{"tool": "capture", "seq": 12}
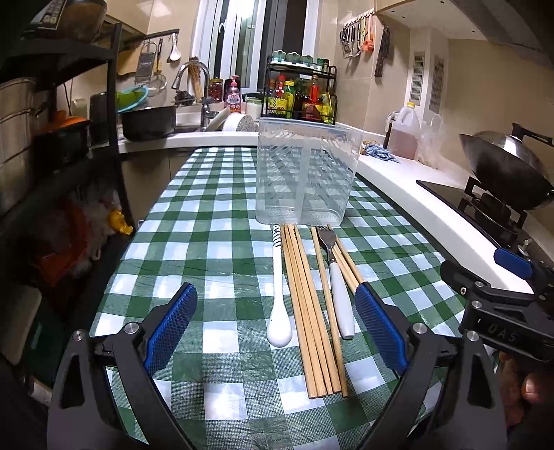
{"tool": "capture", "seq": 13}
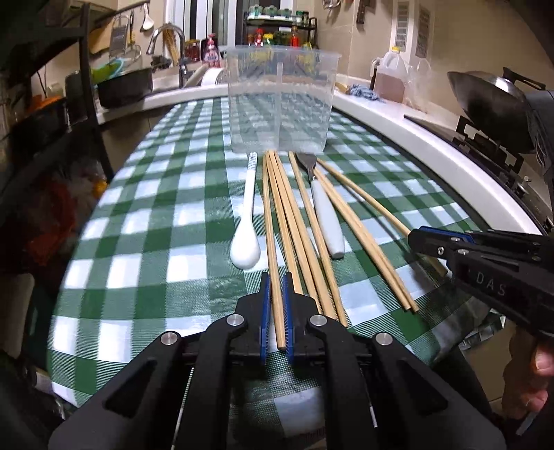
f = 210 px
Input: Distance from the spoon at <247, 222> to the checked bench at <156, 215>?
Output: About 9.6 centimeters.
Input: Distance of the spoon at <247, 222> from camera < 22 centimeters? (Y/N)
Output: Y.
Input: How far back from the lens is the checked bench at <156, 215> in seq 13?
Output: About 18.6 centimeters.
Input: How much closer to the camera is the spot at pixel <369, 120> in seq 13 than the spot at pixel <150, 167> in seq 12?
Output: 28.9 centimeters.
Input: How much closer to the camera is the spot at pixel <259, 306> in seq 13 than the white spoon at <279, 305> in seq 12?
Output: 10.2 centimeters.
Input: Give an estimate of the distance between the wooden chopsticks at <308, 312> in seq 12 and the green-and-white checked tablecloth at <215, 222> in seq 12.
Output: About 19.6 centimeters.
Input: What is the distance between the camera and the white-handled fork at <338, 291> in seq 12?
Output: About 21.0 centimeters.
